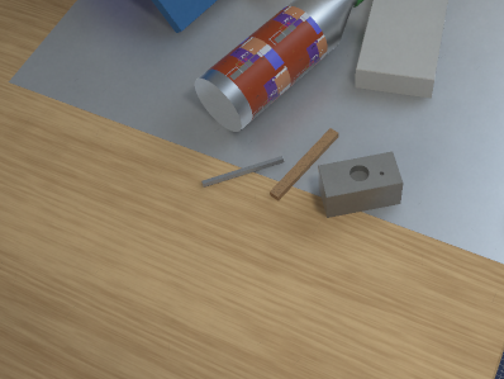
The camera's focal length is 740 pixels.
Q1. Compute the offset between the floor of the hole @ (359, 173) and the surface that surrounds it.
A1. 9 mm

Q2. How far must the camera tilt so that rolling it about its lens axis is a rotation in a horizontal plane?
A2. 32°

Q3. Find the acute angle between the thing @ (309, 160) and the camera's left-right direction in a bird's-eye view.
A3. 49°

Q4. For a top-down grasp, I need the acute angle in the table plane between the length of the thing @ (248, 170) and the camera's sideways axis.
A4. 17°

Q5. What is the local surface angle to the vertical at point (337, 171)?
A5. 90°

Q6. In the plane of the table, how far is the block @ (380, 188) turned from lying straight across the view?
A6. 9°

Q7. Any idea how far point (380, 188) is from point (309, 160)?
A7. 85 mm

